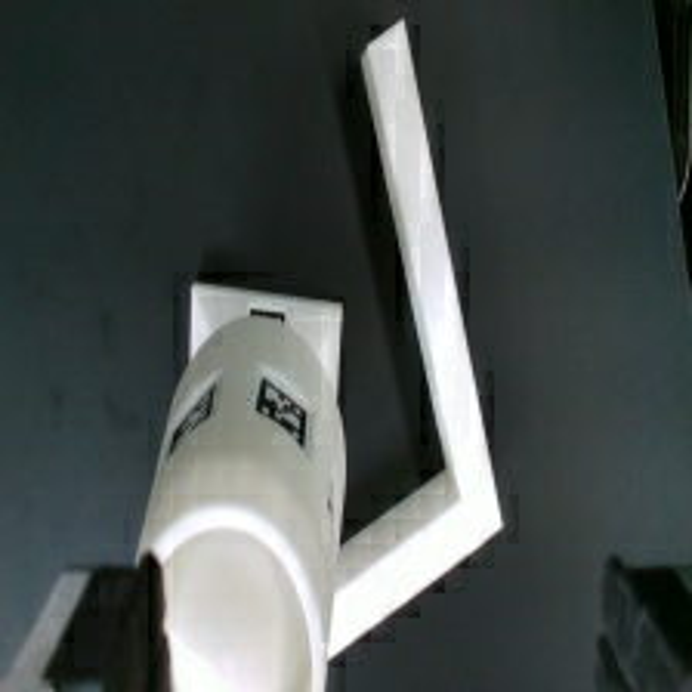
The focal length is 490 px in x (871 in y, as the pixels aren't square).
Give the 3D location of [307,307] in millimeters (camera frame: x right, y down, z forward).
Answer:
(-25, -11, 278)

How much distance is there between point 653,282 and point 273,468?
10.57 inches

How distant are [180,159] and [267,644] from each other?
18.0cm

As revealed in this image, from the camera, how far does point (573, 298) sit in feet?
1.004

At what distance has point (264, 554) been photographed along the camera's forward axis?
148 mm

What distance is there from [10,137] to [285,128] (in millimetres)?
148

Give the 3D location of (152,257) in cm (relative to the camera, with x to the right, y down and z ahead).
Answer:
(-11.3, -2.6, 27.9)

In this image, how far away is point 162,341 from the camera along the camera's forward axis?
284mm

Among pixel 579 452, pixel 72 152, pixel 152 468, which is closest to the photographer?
pixel 72 152

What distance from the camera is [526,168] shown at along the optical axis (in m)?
0.295

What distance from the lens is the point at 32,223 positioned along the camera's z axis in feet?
0.887

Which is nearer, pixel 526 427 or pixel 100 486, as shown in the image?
pixel 100 486

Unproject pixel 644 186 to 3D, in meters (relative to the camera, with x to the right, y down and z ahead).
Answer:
(0.181, -0.053, 0.303)

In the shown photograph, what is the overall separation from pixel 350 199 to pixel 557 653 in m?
0.221

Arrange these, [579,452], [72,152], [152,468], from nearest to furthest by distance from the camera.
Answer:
[72,152] → [152,468] → [579,452]

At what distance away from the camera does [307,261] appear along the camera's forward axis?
0.943 feet

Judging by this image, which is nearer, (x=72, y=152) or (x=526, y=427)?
(x=72, y=152)

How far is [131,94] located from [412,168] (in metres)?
0.155

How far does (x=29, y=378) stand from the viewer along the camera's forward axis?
279 millimetres

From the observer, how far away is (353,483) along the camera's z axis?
30.4 centimetres

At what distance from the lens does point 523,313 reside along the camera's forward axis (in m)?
0.304

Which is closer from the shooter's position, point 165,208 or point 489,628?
point 165,208

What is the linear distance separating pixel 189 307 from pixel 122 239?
42mm
